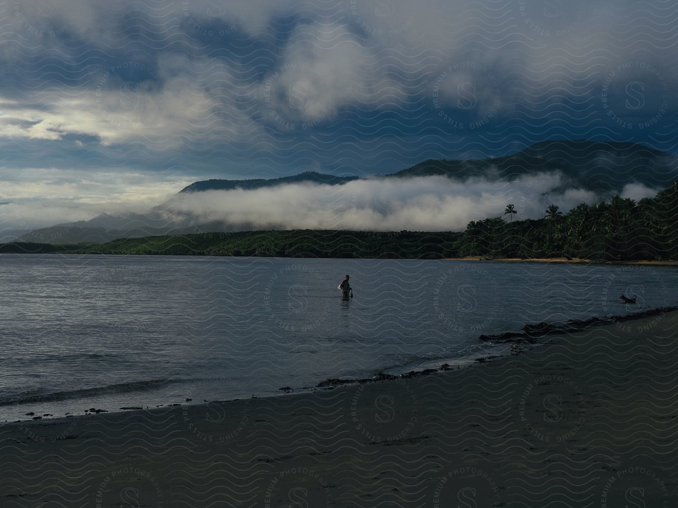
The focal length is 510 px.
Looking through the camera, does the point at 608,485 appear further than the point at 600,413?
No

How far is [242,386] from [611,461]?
33.9 ft

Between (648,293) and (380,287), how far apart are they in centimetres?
2854

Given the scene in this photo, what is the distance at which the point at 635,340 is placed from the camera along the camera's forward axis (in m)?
21.0

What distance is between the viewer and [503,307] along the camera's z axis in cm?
4119

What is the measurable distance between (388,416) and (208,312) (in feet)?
98.5

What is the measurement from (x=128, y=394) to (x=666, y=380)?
14702 mm

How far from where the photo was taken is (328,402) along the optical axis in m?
12.7

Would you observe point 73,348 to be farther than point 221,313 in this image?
No

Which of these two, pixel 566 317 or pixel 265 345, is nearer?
pixel 265 345

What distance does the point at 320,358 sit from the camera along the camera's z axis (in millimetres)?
20085

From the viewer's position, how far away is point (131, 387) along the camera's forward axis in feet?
50.6

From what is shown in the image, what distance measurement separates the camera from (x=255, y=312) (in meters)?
38.9

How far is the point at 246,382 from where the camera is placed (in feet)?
52.4

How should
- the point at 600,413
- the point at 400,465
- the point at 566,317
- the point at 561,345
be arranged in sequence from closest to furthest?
the point at 400,465 → the point at 600,413 → the point at 561,345 → the point at 566,317

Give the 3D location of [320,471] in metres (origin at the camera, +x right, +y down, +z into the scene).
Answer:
(-0.29, 3.35, 7.91)

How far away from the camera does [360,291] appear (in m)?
57.6

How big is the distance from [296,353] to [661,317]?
70.4 ft

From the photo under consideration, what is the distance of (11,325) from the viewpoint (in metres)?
31.0

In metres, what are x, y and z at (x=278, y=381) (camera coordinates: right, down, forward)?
(-1.90, 3.98, 15.99)

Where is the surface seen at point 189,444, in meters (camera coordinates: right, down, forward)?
(-2.76, 3.52, 9.47)

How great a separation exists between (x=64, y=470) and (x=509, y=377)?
11258 mm

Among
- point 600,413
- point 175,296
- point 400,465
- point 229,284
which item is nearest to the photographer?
point 400,465
